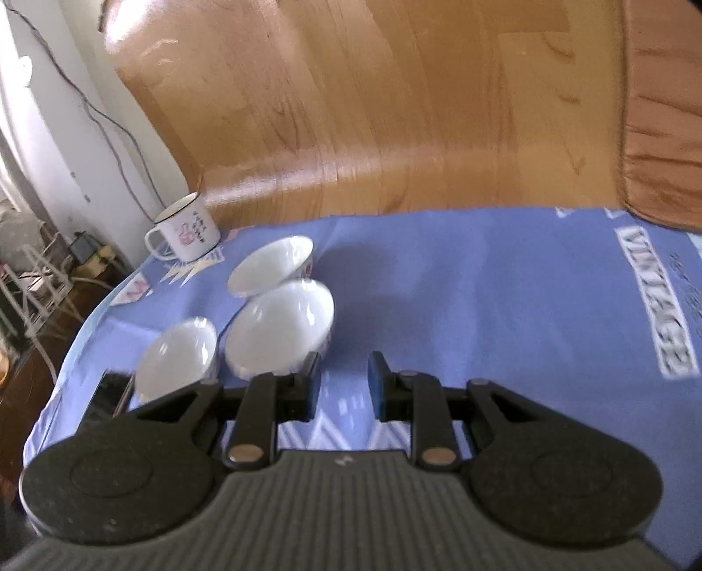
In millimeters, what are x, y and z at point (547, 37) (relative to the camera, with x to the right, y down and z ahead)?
(211, -244, 213)

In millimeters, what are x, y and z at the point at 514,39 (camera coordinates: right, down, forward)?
(179, -244, 233)

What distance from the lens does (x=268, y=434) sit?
0.202 ft

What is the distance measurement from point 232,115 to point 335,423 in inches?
17.59

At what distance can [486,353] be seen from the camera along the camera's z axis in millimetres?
205

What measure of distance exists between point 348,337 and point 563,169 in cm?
31.0

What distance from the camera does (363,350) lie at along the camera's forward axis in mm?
245

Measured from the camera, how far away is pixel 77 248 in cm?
52.7

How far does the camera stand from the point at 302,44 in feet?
1.067

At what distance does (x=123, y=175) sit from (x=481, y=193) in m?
0.682

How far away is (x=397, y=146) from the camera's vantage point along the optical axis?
383 millimetres

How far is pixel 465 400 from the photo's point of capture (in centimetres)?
8.1

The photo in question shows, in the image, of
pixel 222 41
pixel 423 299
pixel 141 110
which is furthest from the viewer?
pixel 141 110

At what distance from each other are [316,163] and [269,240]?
0.131 m

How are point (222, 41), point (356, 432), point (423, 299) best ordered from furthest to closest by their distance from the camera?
point (222, 41) → point (423, 299) → point (356, 432)

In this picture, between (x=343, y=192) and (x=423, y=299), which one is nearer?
(x=423, y=299)

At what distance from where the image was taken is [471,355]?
0.209 m

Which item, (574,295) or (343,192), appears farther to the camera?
(343,192)

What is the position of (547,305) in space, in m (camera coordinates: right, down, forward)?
(0.156, 0.021, 0.211)

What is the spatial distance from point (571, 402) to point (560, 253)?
141 millimetres

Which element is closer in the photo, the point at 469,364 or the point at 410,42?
the point at 469,364

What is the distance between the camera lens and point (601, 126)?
0.248m

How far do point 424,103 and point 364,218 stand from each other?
0.511 ft
